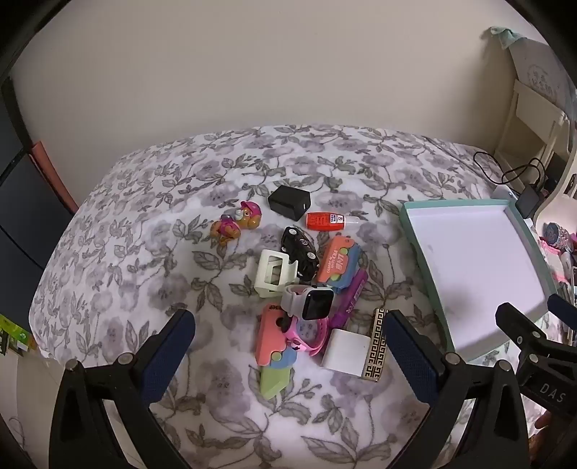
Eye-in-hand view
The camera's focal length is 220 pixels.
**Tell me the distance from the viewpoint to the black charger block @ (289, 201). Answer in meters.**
Estimated at 0.312 m.

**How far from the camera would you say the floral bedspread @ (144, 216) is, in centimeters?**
38.8 cm or so.

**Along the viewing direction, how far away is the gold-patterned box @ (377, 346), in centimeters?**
That's 19.5 cm.

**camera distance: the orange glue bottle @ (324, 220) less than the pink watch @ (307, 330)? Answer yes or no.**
No.

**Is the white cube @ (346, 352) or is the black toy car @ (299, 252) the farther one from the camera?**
The black toy car lies farther out.

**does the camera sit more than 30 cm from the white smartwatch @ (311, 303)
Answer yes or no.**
No.

